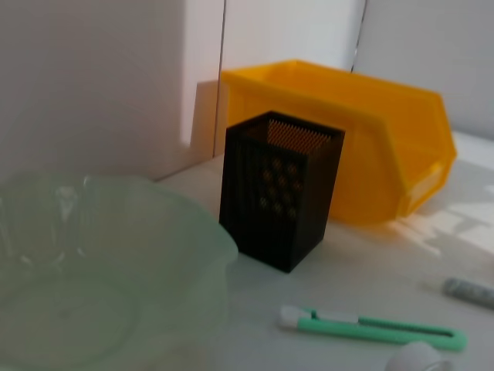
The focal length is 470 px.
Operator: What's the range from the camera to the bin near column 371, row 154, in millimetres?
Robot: 408 mm
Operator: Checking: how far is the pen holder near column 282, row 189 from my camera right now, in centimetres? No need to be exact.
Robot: 35 cm
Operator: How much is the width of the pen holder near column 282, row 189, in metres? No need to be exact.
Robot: 0.10 m
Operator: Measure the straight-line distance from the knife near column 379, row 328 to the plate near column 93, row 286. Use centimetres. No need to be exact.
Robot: 20 cm
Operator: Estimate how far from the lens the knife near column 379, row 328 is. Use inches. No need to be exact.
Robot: 12 in
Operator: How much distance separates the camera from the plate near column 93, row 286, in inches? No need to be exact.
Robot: 13 in
